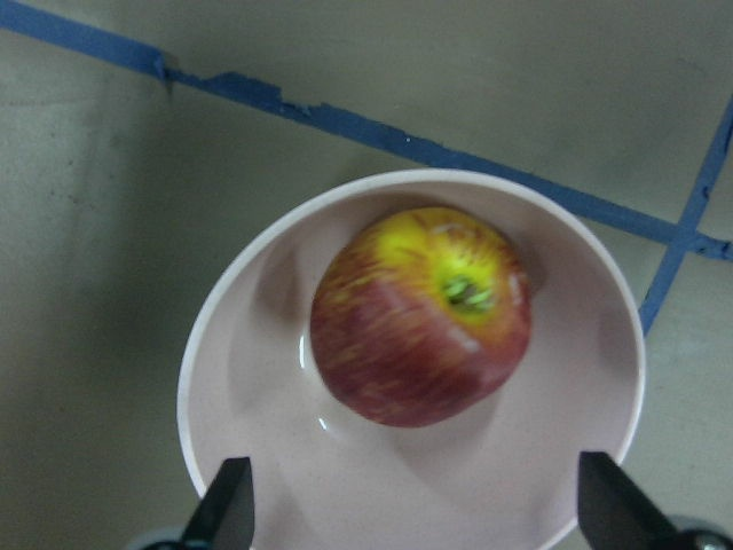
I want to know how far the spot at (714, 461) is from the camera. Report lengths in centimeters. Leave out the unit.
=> 27.7
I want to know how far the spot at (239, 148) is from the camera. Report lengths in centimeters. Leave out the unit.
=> 20.5
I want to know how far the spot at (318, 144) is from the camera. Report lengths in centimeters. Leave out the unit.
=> 20.9
